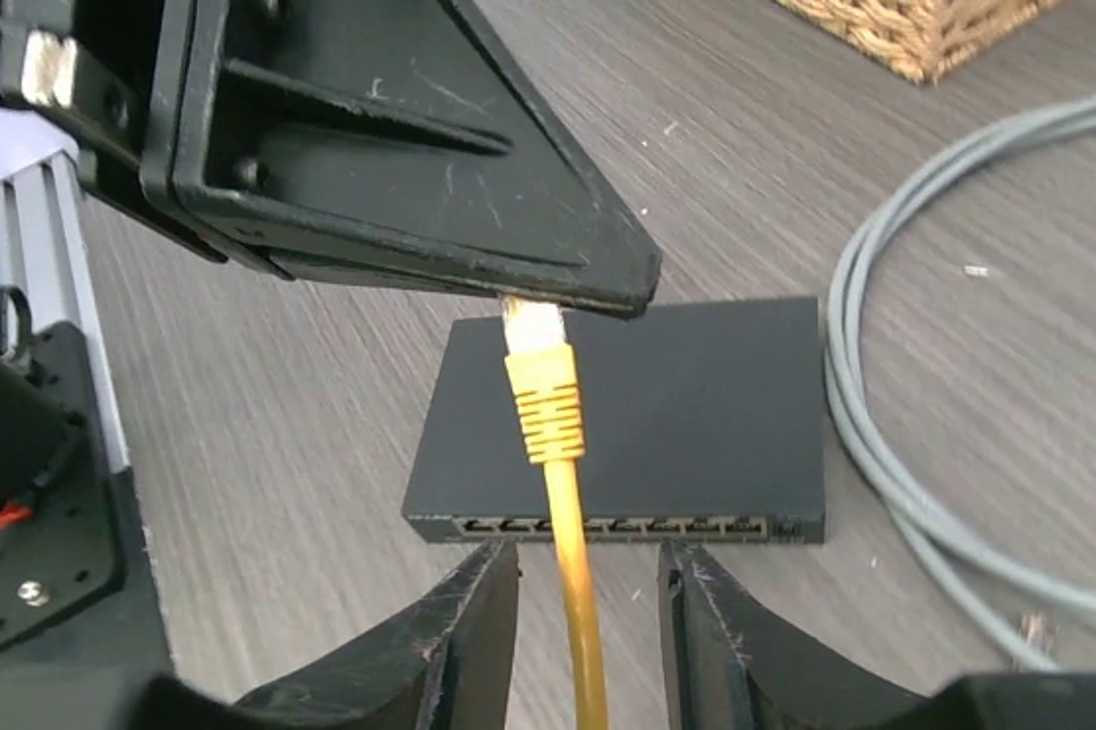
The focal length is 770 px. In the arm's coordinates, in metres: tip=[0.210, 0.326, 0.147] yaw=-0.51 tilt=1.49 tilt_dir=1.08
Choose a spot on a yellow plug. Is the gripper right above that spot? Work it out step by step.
Yellow plug: at (541, 354)
Going straight down, the gripper lands at: (588, 566)
Offset right in the picture ≈ -0.006 m
Offset up in the picture ≈ 0.035 m
Picture right, in the arm's axes = (cos(yaw), sin(yaw)) = (cos(-0.51), sin(-0.51)) = (0.873, -0.488)
Picture up, in the arm's axes = (-sin(yaw), cos(yaw)) = (0.488, 0.873)
Move = offset right × picture right + offset up × picture up = -0.006 × (0.873, -0.488) + 0.035 × (0.488, 0.873) = (0.012, 0.033) m
Goal = tip + move = (0.210, 0.326) + (0.012, 0.033) = (0.222, 0.359) m
Length of the move = √(0.012² + 0.033²) = 0.035 m
Lined up (within 0.02 m)? 0.035 ≥ 0.02, so no
